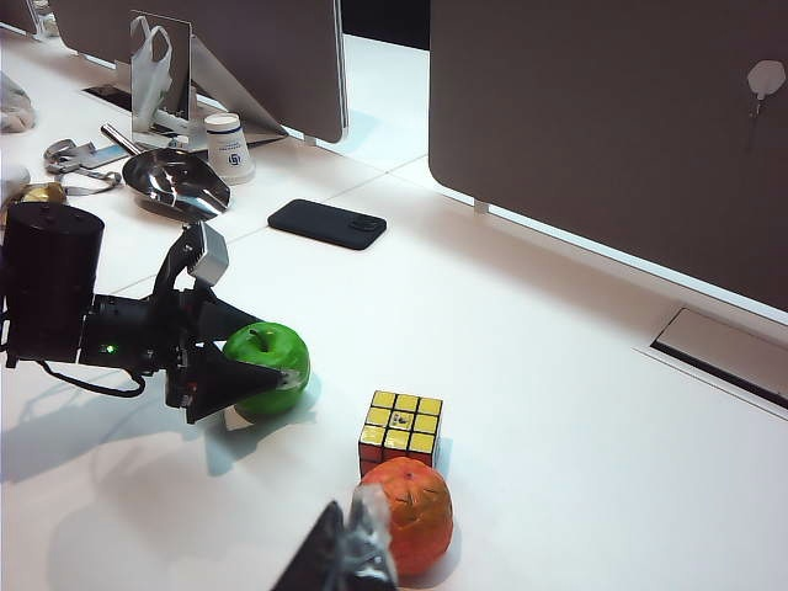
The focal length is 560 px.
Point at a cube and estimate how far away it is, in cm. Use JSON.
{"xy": [403, 421], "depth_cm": 43.9}
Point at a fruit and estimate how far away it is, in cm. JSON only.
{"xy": [416, 491], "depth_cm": 37.5}
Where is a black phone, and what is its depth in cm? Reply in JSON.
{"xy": [324, 222], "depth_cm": 80.2}
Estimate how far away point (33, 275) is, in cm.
38.8
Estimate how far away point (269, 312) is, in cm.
64.9
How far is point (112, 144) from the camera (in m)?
1.078
